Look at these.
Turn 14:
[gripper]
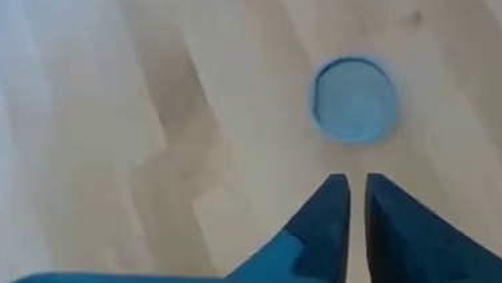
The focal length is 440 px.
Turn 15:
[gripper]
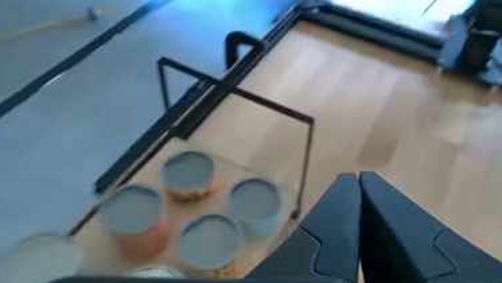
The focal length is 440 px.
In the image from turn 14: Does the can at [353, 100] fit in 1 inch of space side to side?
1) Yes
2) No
2
